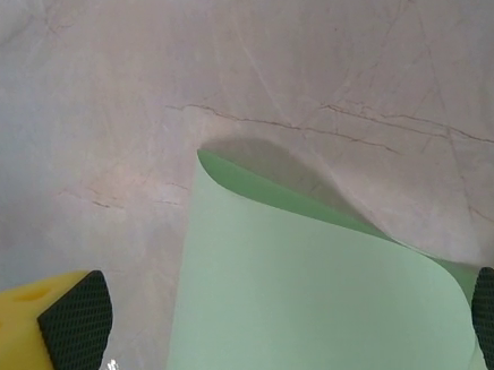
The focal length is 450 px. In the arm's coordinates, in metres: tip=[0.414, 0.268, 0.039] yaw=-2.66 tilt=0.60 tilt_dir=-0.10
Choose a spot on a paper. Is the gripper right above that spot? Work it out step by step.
Paper: pixel (307, 303)
Where the gripper would land: (339, 248)
Gap right in the picture ≈ -0.010 m
Gap up in the picture ≈ -0.019 m
Picture right, in the arm's axes = (cos(yaw), sin(yaw)) = (cos(-2.66), sin(-2.66)) = (-0.886, -0.463)
Picture up, in the arm's axes = (-sin(yaw), cos(yaw)) = (0.463, -0.886)
Move = gap right × picture right + gap up × picture up = -0.010 × (-0.886, -0.463) + (-0.019) × (0.463, -0.886) = (0.000, 0.021) m
New position = tip + move = (0.414, 0.268) + (0.000, 0.021) = (0.414, 0.289) m
Distance to move = √(0.000² + 0.021²) = 0.021 m
Lined up (within 0.02 m)? 0.021 ≥ 0.02, so no
